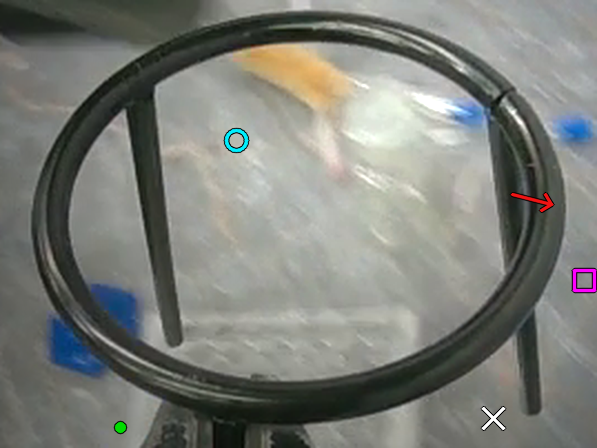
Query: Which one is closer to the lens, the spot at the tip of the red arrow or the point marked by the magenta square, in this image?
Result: In the depth comparison of the spot at the tip of the red arrow and the point marked by the magenta square, the closer one is the spot at the tip of the red arrow.
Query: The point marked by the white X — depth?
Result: Looking through the camera, the point marked by the white X is about 406 millimeters away.
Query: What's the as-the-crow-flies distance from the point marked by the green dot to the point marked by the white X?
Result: distance from the point marked by the green dot to the point marked by the white X is roughly 187 millimeters
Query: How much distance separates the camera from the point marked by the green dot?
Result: Measured from the camera, the point marked by the green dot is 440 millimeters away.
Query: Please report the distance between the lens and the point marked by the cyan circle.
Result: The point marked by the cyan circle lies at roughly 530 millimeters from the camera.
